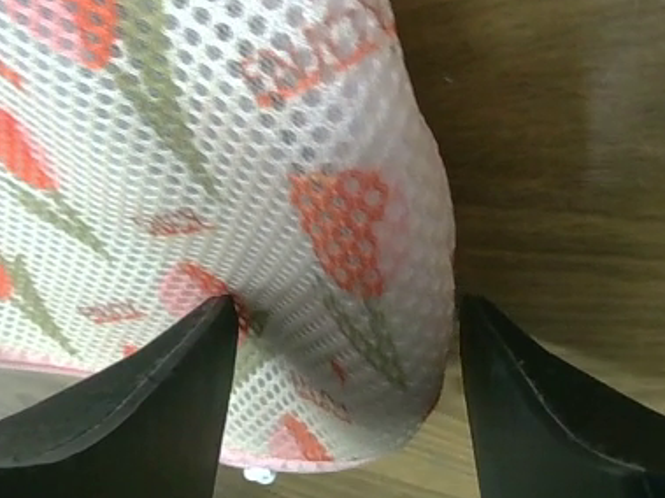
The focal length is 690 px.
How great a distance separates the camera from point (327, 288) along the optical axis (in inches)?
5.00

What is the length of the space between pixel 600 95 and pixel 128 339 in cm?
12.8

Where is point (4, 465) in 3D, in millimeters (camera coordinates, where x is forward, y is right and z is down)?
(64, -29, 19)

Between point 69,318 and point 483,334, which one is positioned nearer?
point 483,334

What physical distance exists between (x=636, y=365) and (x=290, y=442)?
0.080 meters

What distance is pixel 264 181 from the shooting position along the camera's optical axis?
117mm

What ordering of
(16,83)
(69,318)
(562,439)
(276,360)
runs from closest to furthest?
(562,439), (16,83), (276,360), (69,318)

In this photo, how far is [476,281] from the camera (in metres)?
0.150

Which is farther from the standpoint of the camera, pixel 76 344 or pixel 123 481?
pixel 76 344

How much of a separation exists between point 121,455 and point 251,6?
0.063 m

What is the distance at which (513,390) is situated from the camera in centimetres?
9.4

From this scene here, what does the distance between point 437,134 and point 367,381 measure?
0.051m

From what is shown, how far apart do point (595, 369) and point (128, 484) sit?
9.8 centimetres

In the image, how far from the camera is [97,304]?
172 mm

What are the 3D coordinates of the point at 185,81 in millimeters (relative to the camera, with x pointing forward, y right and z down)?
(110, -23, -27)

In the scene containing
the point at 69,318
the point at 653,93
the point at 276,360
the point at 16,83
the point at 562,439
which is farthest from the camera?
the point at 69,318

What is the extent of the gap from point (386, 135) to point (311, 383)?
6.4cm

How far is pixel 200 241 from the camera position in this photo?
0.453ft

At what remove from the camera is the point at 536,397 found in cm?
8.8

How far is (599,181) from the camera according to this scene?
0.396 ft

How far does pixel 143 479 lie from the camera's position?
0.093 m

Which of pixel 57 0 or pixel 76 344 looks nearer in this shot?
pixel 57 0

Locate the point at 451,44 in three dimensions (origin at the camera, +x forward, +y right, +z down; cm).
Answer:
(12.3, 2.2, -3.7)
